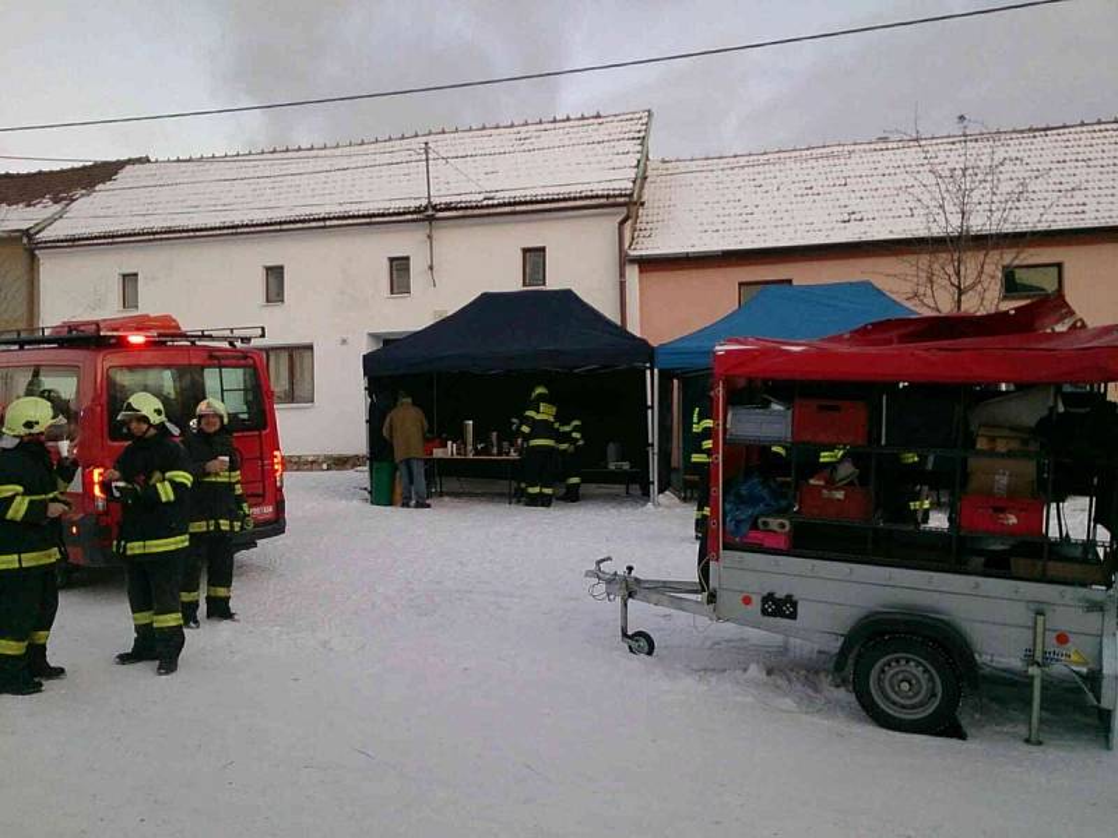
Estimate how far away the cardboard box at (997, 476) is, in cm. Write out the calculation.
Opposite edges: (967, 475), (1037, 478)
True size ≈ 38.8 cm
Apparent size = sqrt((1037 - 967)^2 + (478 - 475)^2) = 70 px
Focal length ≈ 870 px
Depth = focal length * true size / apparent size = 870 * 38.8 / 70 = 482.2 cm
